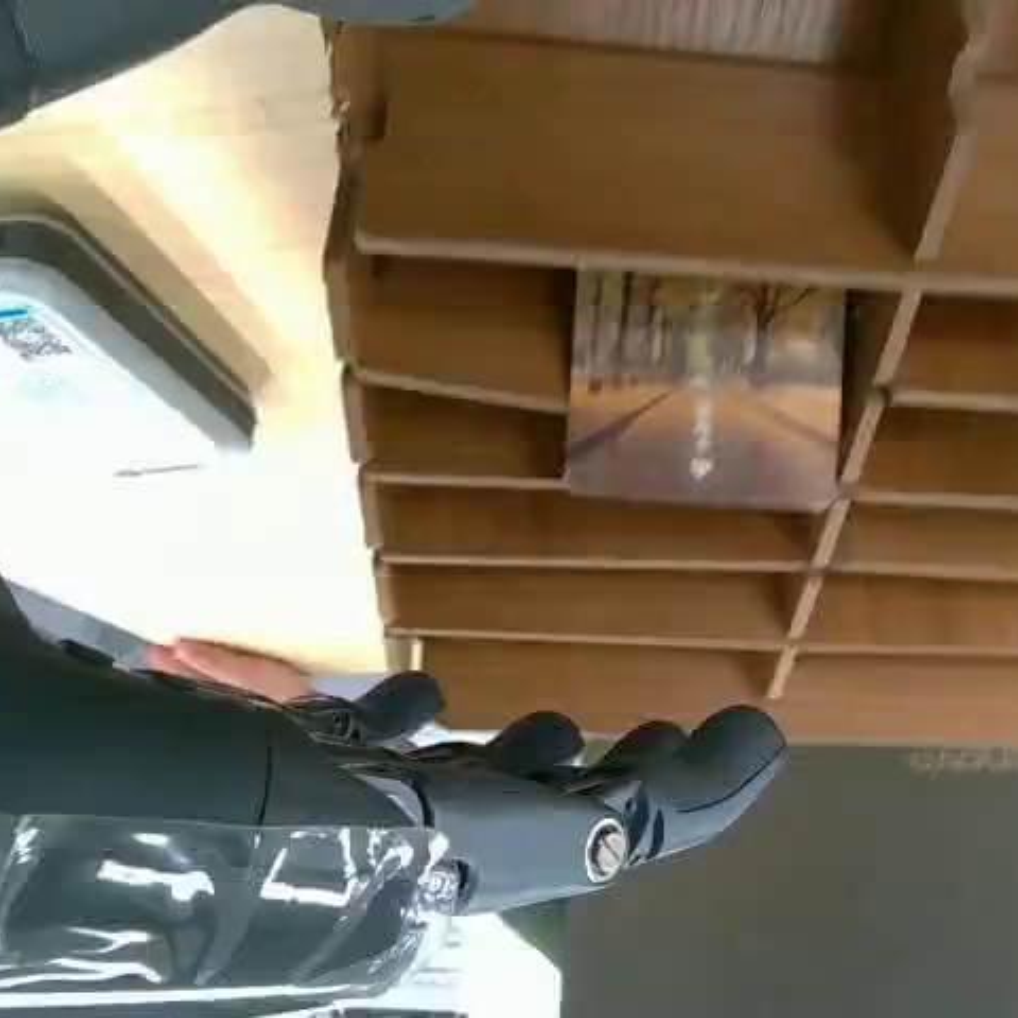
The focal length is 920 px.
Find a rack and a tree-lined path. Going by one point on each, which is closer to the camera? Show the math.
Rack: pixel (925, 194), depth ≈ 15.5 cm
Tree-lined path: pixel (703, 401), depth ≈ 18.0 cm
Depths: 15.5 < 18.0
Closer to the camera: rack
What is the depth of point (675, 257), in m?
0.157
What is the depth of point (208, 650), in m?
0.687
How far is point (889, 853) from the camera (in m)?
0.368
